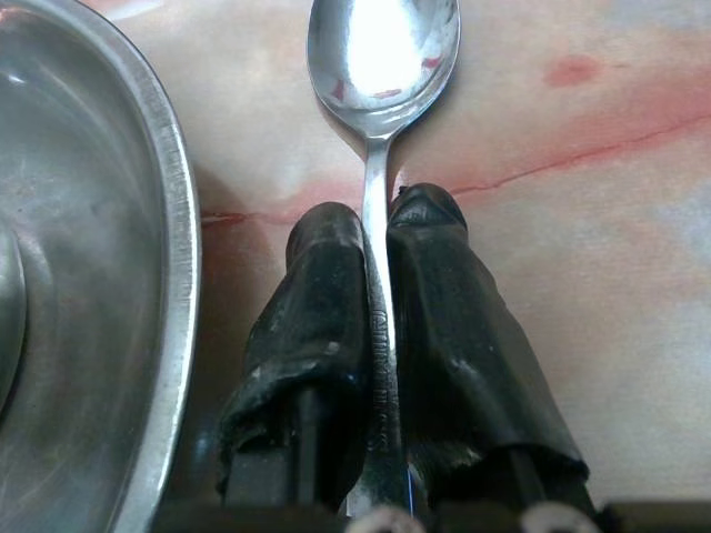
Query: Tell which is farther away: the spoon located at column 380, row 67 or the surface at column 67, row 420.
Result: The spoon located at column 380, row 67 is further away.
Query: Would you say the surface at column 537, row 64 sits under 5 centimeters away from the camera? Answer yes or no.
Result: No.
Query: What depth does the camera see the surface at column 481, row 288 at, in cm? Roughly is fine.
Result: The surface at column 481, row 288 sits about 7 centimeters away.
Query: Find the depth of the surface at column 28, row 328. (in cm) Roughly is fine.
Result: 10 centimeters, roughly.
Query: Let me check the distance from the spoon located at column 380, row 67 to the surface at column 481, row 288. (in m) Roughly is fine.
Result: Estimated: 0.07 meters.
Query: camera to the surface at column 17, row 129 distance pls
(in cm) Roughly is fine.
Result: Around 11 centimeters.
